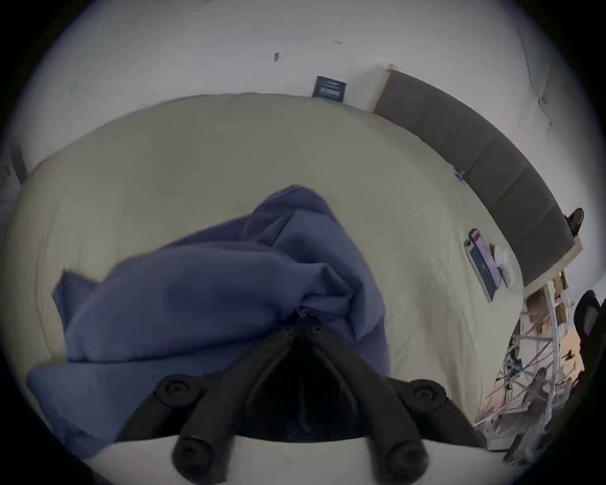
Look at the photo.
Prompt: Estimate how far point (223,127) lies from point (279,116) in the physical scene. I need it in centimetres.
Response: Between point (279,116) and point (223,127), the distance is 15.7 cm.

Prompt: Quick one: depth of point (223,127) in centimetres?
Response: Seen from the camera, point (223,127) lies at a depth of 27.7 cm.

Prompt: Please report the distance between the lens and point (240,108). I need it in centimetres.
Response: Point (240,108) lies at roughly 36.7 cm from the camera.

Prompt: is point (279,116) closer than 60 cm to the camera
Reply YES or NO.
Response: YES

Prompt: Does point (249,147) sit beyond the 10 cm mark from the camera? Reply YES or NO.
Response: YES

